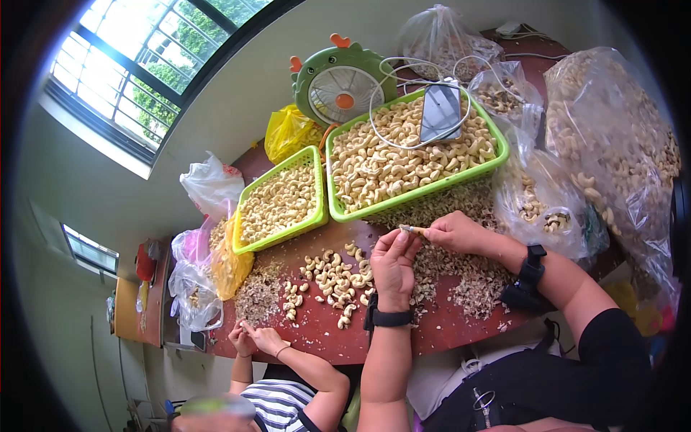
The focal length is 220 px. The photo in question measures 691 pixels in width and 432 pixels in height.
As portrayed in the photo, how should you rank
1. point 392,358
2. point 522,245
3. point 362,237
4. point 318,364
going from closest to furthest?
point 522,245 < point 392,358 < point 318,364 < point 362,237

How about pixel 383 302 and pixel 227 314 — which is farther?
pixel 227 314

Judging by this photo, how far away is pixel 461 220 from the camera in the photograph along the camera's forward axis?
303mm

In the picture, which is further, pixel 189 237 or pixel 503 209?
pixel 189 237

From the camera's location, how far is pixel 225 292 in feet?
1.94

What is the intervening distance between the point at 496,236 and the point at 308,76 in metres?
0.50

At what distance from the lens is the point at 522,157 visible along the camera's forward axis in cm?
19.9

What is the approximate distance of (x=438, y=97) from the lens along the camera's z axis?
356 millimetres

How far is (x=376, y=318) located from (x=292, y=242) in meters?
0.33

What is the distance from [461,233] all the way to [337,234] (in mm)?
293

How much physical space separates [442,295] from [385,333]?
121mm

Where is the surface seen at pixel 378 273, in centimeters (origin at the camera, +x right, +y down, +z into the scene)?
(4.2, 7.3, 33.8)

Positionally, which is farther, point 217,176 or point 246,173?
point 246,173

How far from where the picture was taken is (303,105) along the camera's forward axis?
499 mm

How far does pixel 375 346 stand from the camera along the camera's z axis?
12.39 inches

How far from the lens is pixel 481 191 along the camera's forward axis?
0.34 metres

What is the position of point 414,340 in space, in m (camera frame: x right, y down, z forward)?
(0.110, 0.201, 0.341)

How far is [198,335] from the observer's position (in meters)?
0.74

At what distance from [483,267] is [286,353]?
16.42 inches

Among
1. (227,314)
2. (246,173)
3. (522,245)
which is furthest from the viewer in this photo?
(246,173)

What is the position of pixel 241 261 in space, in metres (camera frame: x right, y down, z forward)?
(-0.326, 0.102, 0.594)

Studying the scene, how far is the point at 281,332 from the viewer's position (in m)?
0.49

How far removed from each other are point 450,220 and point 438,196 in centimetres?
9.8
